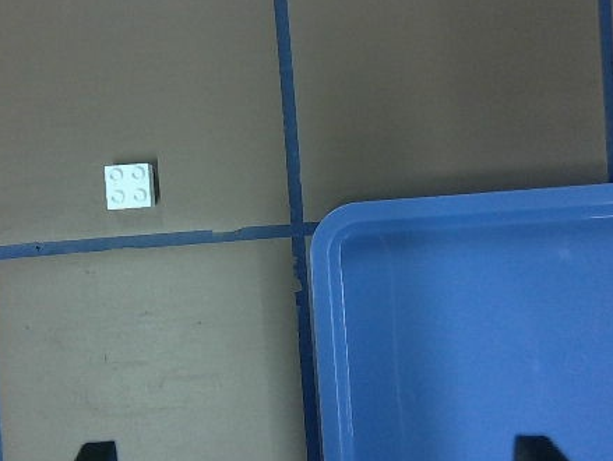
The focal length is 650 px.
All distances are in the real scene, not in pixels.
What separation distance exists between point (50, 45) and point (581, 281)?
17.21 inches

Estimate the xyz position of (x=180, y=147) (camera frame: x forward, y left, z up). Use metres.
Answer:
(0.483, 0.095, 0.063)

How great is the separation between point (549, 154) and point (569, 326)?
130 millimetres

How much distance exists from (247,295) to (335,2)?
0.231 metres

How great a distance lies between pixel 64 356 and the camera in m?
0.486

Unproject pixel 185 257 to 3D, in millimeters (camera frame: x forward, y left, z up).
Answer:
(488, 93, -21)

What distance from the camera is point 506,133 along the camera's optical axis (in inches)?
19.57

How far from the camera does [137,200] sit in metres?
0.480

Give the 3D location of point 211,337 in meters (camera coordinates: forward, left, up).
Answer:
(0.492, 0.073, -0.082)

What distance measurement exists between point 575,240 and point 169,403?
330 mm

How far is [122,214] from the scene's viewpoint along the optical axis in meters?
0.483

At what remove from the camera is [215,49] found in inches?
18.99

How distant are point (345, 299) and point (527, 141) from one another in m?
0.181

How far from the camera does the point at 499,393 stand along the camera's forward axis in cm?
50.2

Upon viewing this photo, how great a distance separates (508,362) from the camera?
50.2cm

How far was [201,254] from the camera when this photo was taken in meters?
0.489

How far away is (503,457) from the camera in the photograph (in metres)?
0.504

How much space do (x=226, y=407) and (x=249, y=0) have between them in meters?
0.309
